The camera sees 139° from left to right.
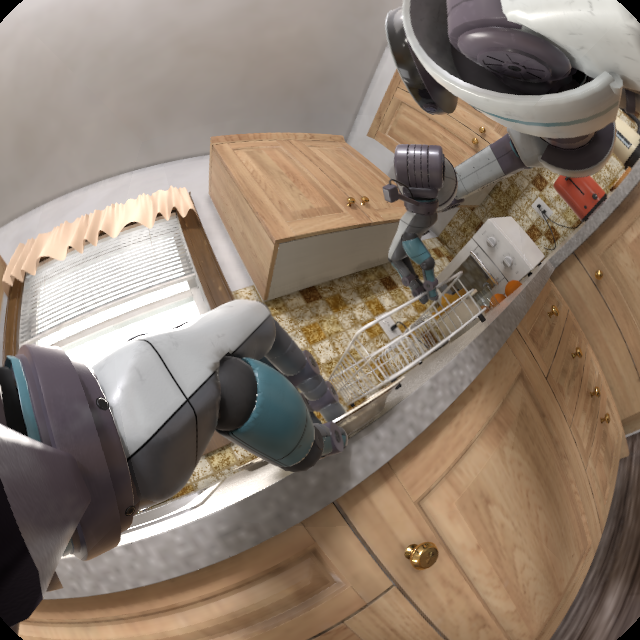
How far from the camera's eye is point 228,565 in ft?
0.507

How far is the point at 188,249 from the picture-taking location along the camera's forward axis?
1016mm

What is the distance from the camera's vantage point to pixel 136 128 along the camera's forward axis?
1002mm

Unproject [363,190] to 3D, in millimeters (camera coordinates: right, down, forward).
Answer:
(189, -563, 1040)

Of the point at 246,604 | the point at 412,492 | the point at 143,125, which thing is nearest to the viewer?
the point at 246,604

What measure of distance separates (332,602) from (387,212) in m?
1.139

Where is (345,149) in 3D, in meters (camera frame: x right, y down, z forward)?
(0.144, -0.966, 1.271)

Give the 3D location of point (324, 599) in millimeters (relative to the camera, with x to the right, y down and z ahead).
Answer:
(4, 275, 153)

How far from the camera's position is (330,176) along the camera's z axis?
1027 millimetres

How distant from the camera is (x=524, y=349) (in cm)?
41.8

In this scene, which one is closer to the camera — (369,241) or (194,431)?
(194,431)

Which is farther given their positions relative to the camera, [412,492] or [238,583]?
[412,492]

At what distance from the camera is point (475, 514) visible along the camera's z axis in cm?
23.3

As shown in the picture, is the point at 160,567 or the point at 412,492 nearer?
the point at 160,567

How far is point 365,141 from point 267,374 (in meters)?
2.327

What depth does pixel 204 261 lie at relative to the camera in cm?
100.0

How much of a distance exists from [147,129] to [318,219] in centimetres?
134.4

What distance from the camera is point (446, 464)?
262mm

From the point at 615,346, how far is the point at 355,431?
1.079 m

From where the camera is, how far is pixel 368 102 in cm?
160.3

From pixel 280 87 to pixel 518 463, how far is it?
6.965 feet

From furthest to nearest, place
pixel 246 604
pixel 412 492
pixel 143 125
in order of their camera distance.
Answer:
pixel 143 125 → pixel 412 492 → pixel 246 604

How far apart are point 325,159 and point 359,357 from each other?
37.33 inches
